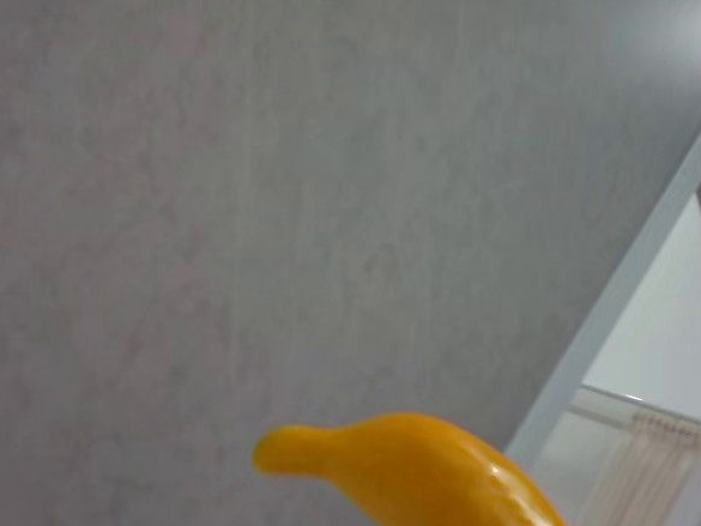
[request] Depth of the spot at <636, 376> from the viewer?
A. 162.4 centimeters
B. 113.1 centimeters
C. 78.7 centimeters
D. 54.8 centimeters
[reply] A.
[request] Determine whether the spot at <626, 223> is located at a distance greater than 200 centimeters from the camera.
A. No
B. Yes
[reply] A.
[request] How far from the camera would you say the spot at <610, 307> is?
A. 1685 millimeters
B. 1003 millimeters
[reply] B.
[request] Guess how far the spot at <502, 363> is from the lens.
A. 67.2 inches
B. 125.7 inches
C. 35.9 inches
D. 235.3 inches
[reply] C.
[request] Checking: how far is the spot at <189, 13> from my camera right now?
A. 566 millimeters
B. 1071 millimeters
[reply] A.
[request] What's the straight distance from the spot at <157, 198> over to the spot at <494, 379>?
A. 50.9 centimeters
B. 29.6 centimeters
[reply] A.
